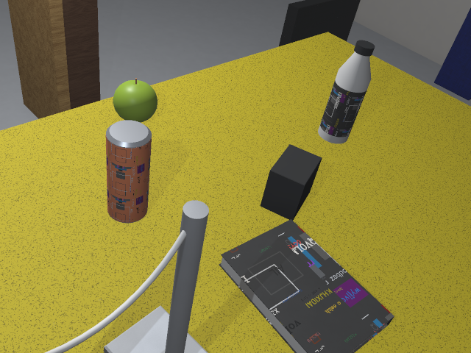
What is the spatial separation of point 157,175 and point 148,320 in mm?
254

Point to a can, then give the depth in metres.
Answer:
(128, 170), 0.556 metres

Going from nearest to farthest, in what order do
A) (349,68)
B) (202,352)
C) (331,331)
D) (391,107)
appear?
(202,352)
(331,331)
(349,68)
(391,107)

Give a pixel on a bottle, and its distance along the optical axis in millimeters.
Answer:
[346,95], 779 millimeters

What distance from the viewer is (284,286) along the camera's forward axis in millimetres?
558

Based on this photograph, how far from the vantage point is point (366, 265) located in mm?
632

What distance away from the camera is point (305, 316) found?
20.90 inches

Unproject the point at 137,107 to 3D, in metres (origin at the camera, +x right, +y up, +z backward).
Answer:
(-0.156, 0.111, -0.749)

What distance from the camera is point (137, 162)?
0.554m

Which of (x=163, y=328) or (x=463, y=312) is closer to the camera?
(x=163, y=328)

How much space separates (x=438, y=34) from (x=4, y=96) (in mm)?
3008

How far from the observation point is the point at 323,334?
1.695ft

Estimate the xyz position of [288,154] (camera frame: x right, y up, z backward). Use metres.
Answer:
(0.077, 0.032, -0.675)

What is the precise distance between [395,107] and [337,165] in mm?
280

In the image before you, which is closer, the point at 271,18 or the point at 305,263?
the point at 305,263

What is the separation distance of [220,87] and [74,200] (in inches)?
15.88

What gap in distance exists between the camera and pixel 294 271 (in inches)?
22.77

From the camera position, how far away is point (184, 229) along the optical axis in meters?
0.328

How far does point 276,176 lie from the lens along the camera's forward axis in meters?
0.641
